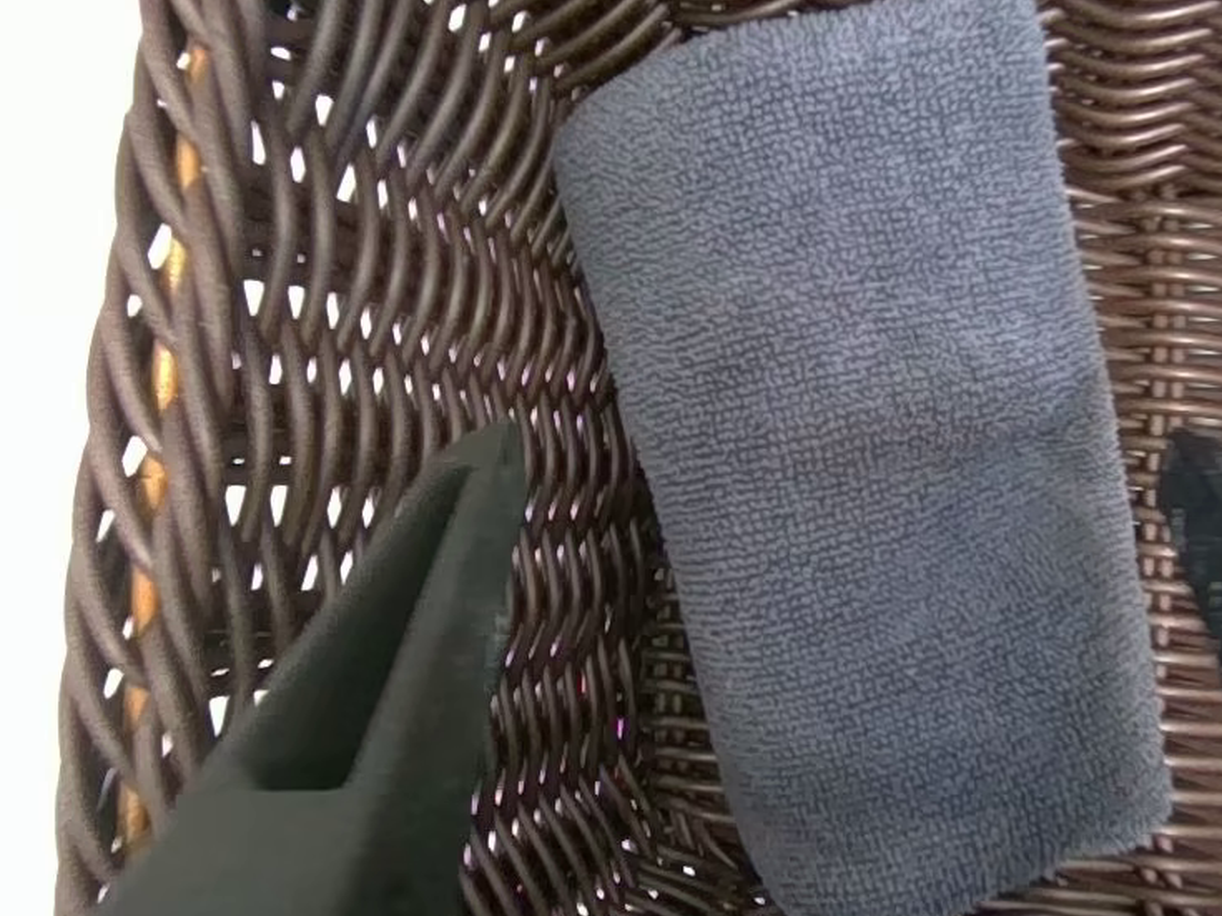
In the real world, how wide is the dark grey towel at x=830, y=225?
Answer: Somewhere near 64 mm.
